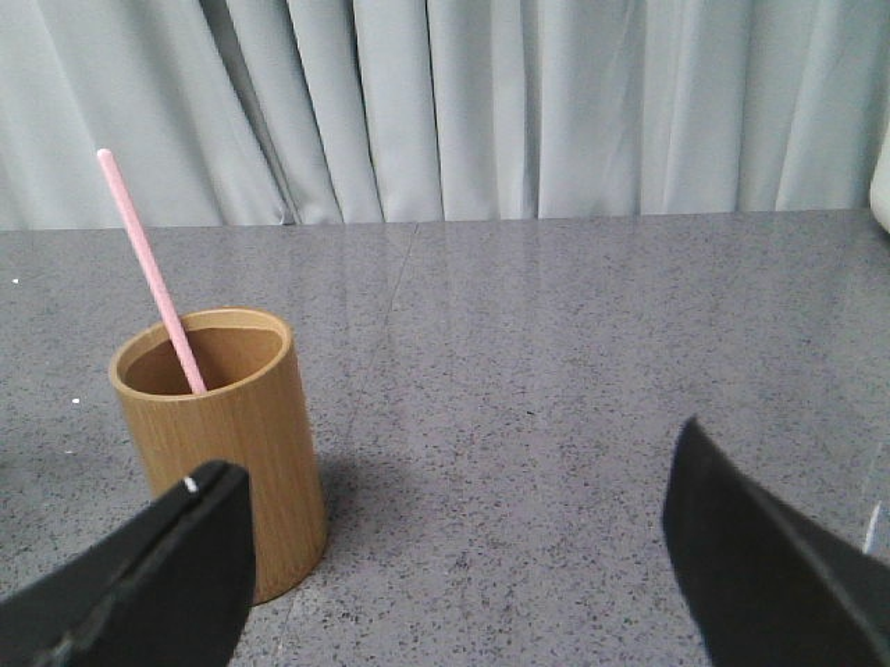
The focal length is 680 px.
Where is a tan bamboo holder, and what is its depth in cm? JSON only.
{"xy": [228, 438], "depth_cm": 30.0}
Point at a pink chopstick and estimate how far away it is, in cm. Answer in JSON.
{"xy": [150, 270], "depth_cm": 34.2}
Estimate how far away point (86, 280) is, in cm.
71.3
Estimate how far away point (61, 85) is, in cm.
76.9
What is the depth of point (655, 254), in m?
0.681
